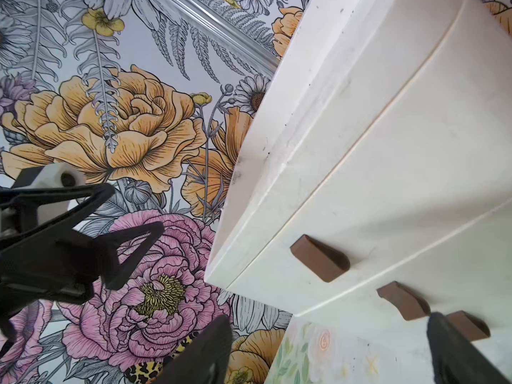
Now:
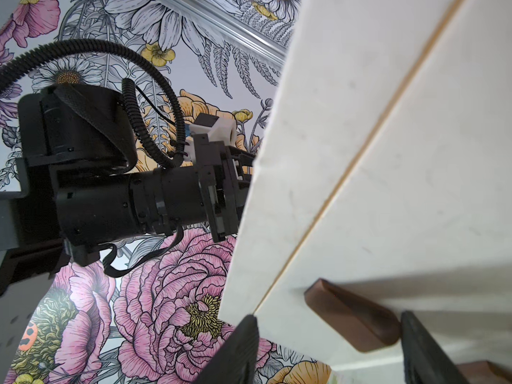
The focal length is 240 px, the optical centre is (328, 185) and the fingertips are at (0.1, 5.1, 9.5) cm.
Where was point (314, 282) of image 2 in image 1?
[299, 237]
